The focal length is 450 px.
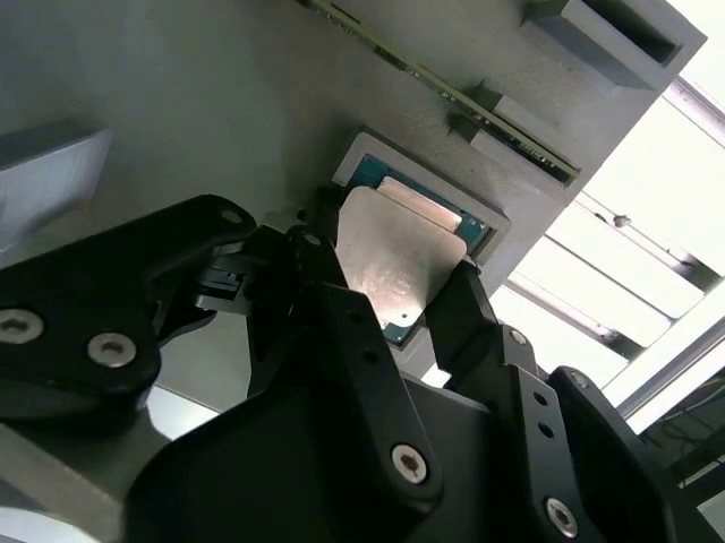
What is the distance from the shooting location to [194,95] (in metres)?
0.136

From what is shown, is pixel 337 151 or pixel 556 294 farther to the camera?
pixel 556 294

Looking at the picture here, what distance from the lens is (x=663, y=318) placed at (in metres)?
0.182

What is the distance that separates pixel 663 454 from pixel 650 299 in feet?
5.081

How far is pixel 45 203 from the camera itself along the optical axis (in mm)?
128

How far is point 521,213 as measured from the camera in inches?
6.00

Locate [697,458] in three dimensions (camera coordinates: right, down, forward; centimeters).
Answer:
(96.6, 54.5, 127.3)

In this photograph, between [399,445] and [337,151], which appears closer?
[399,445]

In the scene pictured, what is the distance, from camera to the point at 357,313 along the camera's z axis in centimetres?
8.9

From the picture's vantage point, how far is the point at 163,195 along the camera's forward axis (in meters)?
0.150

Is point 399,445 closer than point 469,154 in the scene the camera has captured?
Yes

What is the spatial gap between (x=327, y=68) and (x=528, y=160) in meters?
0.064

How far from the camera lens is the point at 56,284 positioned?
6.7cm

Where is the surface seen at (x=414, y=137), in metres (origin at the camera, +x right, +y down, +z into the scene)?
(0.017, -0.042, 0.142)

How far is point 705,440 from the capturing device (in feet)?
4.422

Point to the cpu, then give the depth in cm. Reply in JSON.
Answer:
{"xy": [408, 248], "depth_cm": 14.1}

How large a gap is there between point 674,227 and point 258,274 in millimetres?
153

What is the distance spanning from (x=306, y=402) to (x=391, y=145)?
0.289 feet
